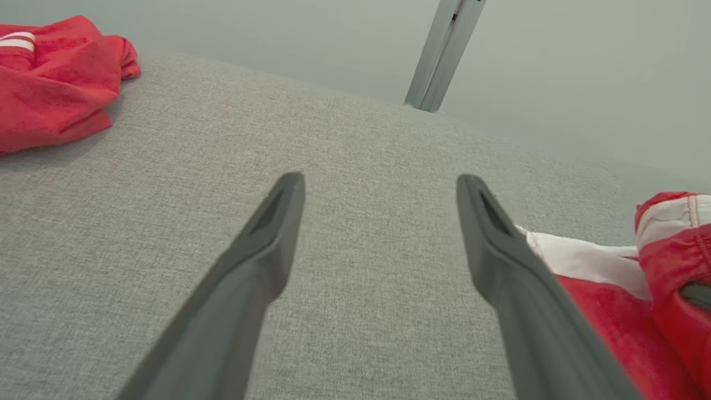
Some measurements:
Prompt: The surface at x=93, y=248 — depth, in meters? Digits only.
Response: 0.211

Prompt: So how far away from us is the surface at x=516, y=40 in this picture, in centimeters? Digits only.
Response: 67.6

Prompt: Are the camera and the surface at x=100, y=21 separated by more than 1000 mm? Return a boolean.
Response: False

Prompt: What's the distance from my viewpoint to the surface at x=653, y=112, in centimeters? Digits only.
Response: 75.9

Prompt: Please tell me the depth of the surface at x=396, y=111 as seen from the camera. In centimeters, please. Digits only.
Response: 43.6

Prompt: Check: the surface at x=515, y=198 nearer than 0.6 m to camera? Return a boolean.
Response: True

